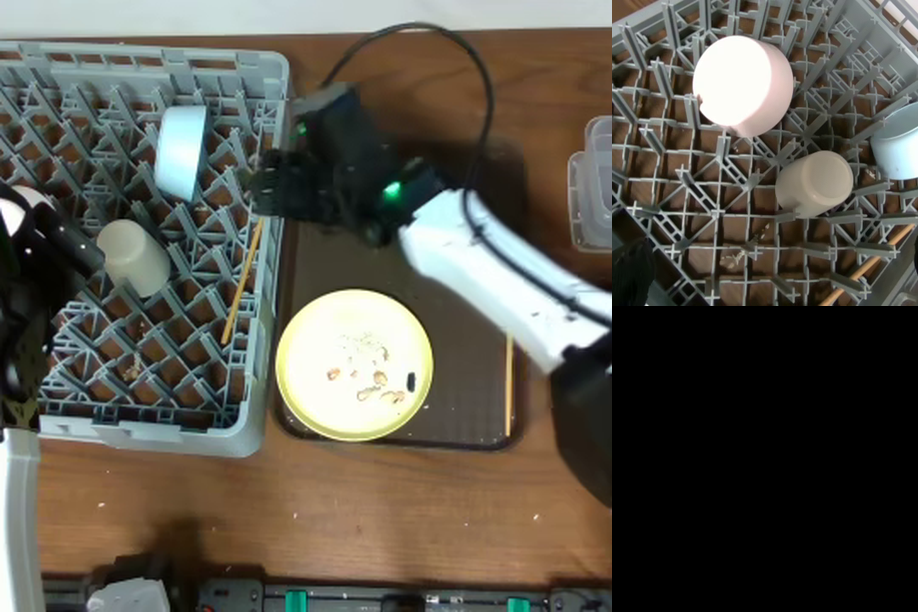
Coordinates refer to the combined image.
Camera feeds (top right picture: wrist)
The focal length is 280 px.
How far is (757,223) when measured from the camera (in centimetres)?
35.6

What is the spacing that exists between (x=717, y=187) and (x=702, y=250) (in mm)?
77

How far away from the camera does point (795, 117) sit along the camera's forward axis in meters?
0.390

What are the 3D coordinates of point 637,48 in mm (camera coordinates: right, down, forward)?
(-152, -125, 336)

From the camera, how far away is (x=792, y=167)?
1.006 feet

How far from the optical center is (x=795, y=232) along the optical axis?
35.9 cm

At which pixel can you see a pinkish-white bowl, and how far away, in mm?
(743, 85), 291 mm

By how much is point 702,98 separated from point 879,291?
1.024 ft

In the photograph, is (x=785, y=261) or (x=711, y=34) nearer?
(x=785, y=261)

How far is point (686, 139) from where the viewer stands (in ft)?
1.206

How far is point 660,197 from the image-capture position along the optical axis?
1.116ft

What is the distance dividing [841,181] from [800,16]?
0.305m

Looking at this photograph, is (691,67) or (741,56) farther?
(691,67)

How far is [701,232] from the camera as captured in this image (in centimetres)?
33.3

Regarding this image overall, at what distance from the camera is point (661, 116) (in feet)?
1.211

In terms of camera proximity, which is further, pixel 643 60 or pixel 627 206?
pixel 643 60

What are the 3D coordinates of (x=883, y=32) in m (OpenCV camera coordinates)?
(0.181, -0.184, 0.409)

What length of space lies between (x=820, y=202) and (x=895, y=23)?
12.55 inches
